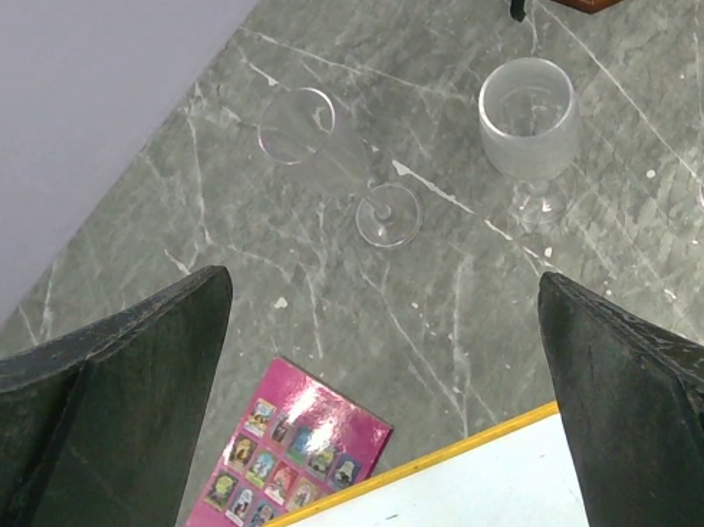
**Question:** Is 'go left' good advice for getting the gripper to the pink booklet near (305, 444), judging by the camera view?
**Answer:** Yes

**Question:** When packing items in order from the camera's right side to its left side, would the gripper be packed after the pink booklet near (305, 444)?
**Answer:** No

